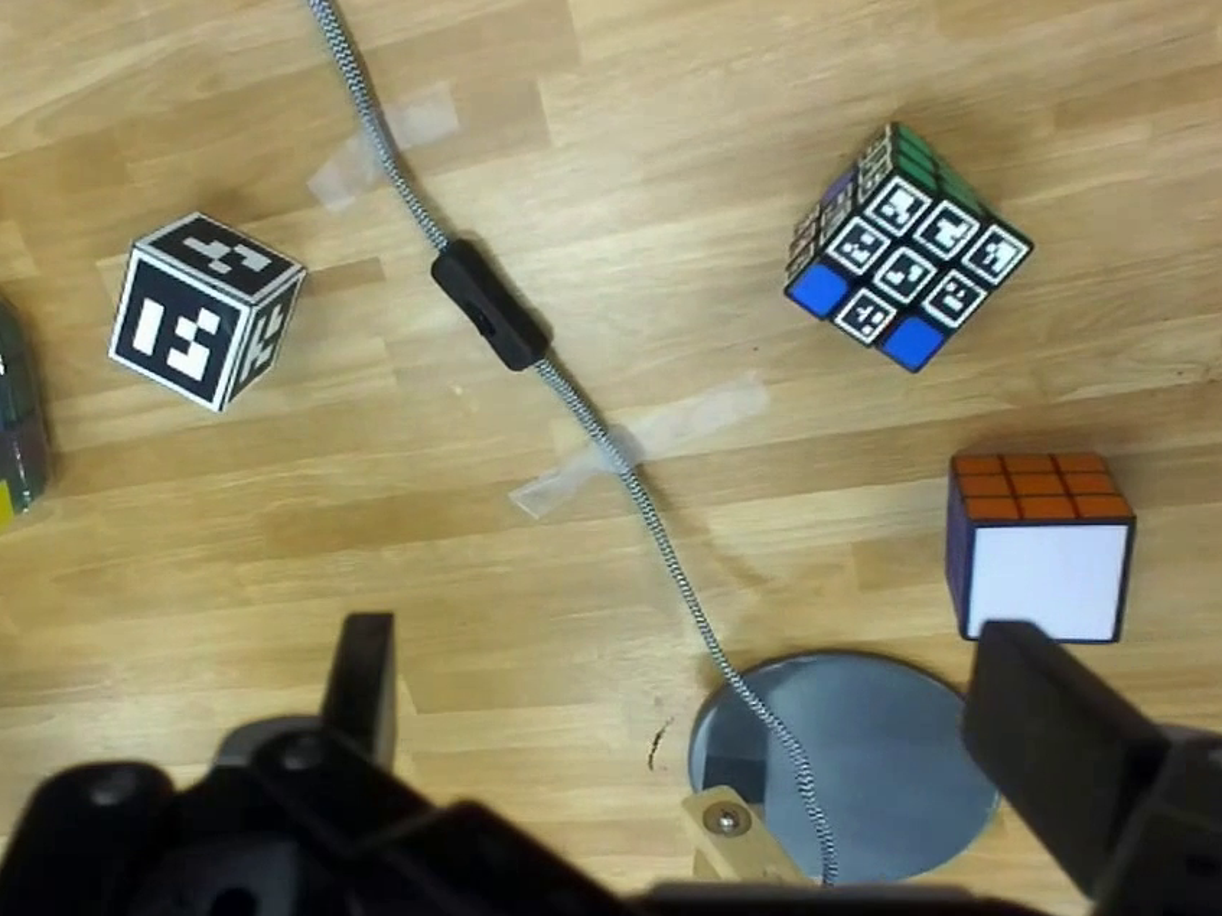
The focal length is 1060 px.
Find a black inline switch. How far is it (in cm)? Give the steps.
Position in the image: (465, 271)
Edges: (443, 249), (537, 361)
Span in pixels = √((537 - 443)² + (361 - 249)²) = 146 px
Real span ≈ 6.0 cm
Depth = focal length · real span / span in pixels = 1060 · 6.0 / 146 = 43.6 cm
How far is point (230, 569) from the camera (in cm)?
56.5
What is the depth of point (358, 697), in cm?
12.9
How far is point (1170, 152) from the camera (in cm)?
37.6
